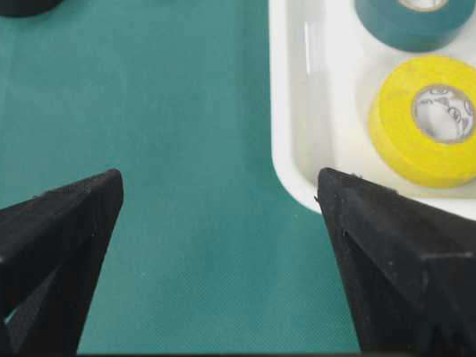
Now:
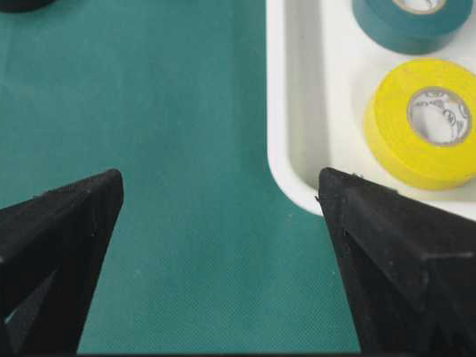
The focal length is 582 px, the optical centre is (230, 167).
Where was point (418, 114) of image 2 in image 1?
[423, 112]
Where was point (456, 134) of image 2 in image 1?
[462, 131]
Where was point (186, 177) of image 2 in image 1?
[191, 178]
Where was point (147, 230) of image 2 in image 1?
[152, 231]
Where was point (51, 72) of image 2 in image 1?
[55, 75]
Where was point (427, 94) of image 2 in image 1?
[431, 91]
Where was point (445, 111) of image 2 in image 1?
[450, 108]
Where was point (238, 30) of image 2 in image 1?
[241, 31]
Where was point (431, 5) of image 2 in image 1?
[435, 3]
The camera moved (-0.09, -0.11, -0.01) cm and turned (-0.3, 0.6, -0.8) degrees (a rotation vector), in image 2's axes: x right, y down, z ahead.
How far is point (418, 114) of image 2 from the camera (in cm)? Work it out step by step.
In image 1: (423, 112)
Lens distortion: small
Without the rotation = (423, 112) rotated by (0.3, -0.6, 0.8) degrees = (417, 112)
Disparity in y = 112 - 114 = -2 px, too small to triangulate
Depth ≈ 32.6 cm
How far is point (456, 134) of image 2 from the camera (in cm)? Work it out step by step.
In image 1: (462, 131)
Lens distortion: small
Without the rotation = (462, 131) rotated by (0.3, -0.6, 0.8) degrees = (456, 131)
Disparity in y = 131 - 134 = -3 px, too small to triangulate
Depth ≈ 32.0 cm
